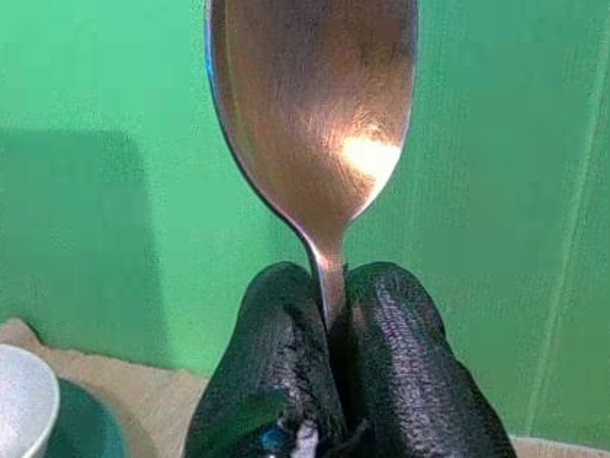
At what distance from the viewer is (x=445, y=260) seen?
1.041 feet

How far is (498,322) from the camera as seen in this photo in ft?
1.055

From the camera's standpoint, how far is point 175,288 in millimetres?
391

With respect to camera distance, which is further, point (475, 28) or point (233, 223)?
point (233, 223)

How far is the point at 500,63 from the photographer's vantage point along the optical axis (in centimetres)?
27.2

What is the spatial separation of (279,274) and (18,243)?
1.272 ft

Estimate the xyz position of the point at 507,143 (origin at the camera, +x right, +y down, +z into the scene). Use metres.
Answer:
(0.096, -0.040, 0.284)

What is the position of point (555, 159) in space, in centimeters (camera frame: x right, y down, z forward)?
(11.7, -3.2, 28.0)

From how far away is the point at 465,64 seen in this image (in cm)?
27.7

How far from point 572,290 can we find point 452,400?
0.873 feet

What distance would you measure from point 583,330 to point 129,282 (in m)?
0.282

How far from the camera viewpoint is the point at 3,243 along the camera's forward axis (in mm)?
429

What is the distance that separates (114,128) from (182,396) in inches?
7.19

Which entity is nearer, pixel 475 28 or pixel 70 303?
pixel 475 28

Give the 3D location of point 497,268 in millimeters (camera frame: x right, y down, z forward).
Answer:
(100, 21, 310)

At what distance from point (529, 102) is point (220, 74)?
21.5 cm

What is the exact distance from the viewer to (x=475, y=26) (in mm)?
270

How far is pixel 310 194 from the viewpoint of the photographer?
0.331 feet

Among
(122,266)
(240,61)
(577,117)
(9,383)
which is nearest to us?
(240,61)

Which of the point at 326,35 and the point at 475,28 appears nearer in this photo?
the point at 326,35

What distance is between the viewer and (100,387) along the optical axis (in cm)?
40.5

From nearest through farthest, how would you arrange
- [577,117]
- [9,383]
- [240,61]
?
[240,61], [577,117], [9,383]

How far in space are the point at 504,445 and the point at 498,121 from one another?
242 mm
